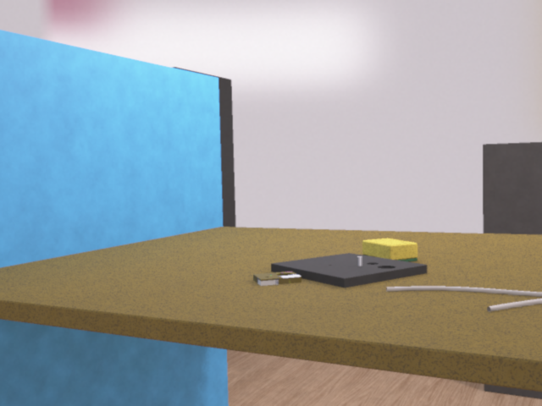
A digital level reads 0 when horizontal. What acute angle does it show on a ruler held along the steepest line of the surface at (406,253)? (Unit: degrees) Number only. 89
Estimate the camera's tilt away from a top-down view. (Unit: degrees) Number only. 87
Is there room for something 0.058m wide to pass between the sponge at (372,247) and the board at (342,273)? No.
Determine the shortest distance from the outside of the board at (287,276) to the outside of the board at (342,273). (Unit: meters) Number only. 0.004
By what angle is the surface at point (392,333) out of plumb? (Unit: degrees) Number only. 90
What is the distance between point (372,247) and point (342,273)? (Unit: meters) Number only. 0.248
